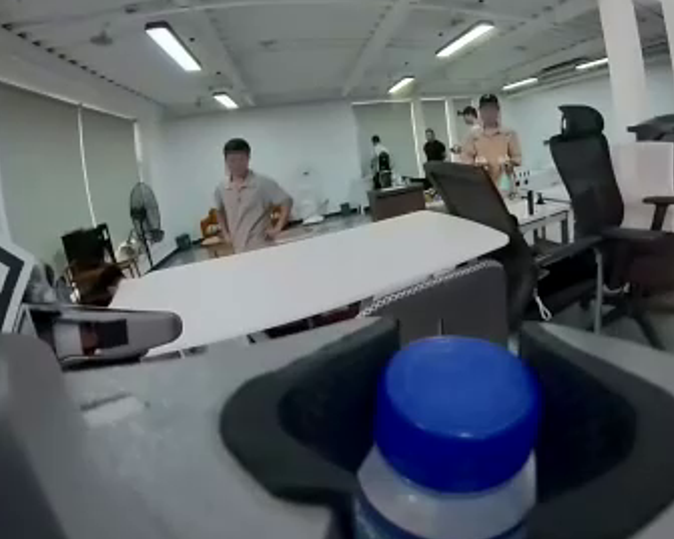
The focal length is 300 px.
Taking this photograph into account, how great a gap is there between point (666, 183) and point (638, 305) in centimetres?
87.2

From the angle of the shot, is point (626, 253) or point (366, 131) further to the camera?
point (366, 131)

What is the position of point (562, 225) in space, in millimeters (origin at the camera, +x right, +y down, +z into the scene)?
(1623, -238, 1799)

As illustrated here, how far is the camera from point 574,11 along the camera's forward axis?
1729mm

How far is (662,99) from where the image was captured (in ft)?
7.81

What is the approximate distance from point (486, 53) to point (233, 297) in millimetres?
5047

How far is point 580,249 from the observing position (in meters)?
0.80

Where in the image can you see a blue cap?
[452,411]

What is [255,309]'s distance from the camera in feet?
2.57

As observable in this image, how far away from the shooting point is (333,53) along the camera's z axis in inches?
145.29

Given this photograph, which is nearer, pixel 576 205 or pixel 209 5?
pixel 576 205

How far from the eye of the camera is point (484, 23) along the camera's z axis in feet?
6.94

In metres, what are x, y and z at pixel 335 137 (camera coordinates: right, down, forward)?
(-0.126, -2.391, 5.391)

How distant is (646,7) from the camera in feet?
3.77

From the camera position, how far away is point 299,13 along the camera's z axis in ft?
8.28

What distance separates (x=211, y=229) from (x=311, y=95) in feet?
10.42

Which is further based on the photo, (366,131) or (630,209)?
(366,131)

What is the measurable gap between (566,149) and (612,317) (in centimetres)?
86.4
